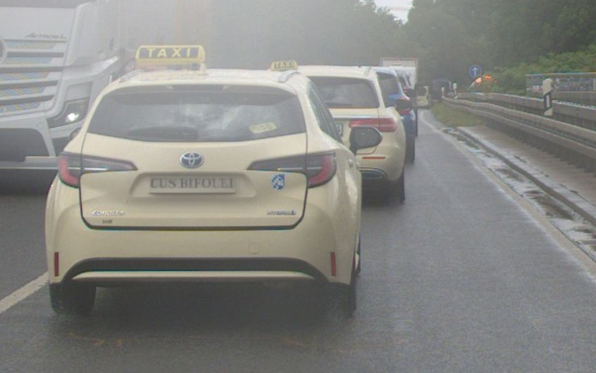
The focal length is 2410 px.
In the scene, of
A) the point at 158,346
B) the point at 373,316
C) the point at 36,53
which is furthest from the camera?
the point at 36,53

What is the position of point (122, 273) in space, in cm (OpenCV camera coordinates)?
(-94, 46, 1300)

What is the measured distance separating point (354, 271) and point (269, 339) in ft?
1.93

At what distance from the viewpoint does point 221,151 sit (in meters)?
12.9

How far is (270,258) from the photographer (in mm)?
12839

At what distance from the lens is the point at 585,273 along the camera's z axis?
55.3 ft

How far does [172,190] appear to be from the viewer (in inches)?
508

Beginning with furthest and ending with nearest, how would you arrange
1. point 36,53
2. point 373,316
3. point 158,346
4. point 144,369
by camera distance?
point 36,53 → point 373,316 → point 158,346 → point 144,369

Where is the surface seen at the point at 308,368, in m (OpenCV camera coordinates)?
(0.05, 0.88, 11.79)

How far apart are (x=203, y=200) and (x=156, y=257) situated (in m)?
0.41

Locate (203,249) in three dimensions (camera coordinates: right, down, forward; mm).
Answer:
(-498, 331, 12822)

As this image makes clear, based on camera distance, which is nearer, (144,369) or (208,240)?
(144,369)

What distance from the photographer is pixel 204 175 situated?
507 inches

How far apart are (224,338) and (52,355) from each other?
1.01 meters

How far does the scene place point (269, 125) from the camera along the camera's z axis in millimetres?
13659

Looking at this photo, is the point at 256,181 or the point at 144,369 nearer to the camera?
the point at 144,369

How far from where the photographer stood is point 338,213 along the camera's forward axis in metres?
12.9

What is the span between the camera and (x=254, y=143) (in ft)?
42.6

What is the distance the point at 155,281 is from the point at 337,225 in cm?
101

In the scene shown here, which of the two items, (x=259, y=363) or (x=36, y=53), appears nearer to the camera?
(x=259, y=363)

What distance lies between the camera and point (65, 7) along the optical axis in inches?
1113

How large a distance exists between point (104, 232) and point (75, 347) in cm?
70

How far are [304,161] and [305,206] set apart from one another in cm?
24
